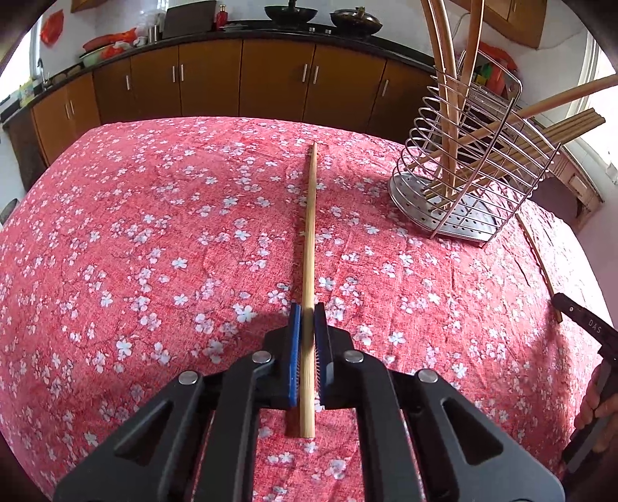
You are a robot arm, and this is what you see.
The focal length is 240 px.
How far does the spot at pixel x=368, y=80 lie from the point of view of this shot (centimeters)?
Answer: 101.2 cm
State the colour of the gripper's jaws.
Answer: The gripper's jaws are mostly black.
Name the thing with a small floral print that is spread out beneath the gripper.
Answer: a tablecloth
Not the pixel distance, the real one: how far is the bamboo chopstick at pixel x=311, y=231 from the spot at pixel x=187, y=368 (centimeters)?
Answer: 11.7 cm
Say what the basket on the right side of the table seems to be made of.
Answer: metal wire
